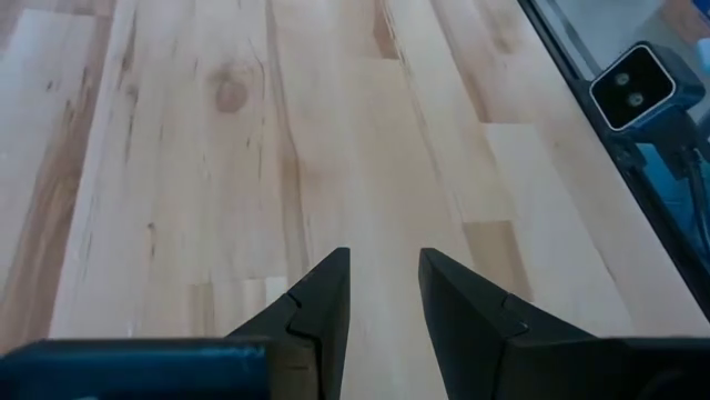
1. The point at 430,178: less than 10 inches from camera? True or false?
True
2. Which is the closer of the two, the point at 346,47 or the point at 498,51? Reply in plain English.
It's the point at 346,47.
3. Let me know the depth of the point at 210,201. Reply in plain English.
About 6.6 inches.
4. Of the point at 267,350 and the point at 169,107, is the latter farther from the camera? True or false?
True
